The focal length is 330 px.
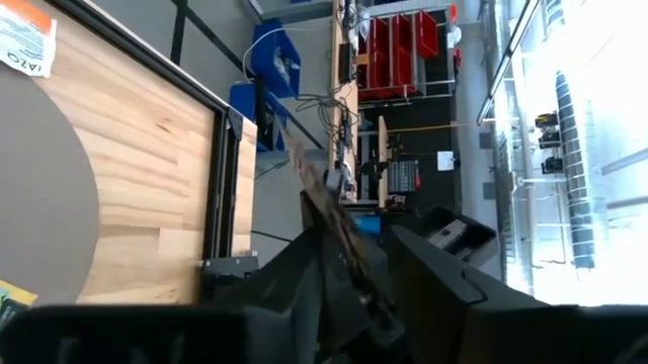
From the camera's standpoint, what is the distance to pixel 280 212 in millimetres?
3053

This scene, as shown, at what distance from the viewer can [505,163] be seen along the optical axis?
4.523 metres

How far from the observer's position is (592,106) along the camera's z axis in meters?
3.402

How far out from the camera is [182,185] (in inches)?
23.18

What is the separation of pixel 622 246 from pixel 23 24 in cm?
419.4

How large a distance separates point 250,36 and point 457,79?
3.458 meters

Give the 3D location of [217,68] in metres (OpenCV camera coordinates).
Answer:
(-0.726, -0.775, 2.163)

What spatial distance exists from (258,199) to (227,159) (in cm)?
196.8

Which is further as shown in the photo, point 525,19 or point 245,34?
point 525,19

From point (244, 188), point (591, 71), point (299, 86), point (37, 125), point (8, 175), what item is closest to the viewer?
point (8, 175)

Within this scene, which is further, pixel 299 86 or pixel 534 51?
pixel 534 51

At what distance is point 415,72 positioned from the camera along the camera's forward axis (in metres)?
4.562

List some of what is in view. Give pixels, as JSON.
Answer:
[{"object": "sachet", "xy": [323, 202]}]

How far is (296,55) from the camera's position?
2960mm

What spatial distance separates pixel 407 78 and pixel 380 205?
1828 mm

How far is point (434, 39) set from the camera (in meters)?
4.753

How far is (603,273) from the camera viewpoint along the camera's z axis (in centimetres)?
313.5

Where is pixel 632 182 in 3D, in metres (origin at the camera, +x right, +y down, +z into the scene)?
(2.829, -0.023, 3.003)
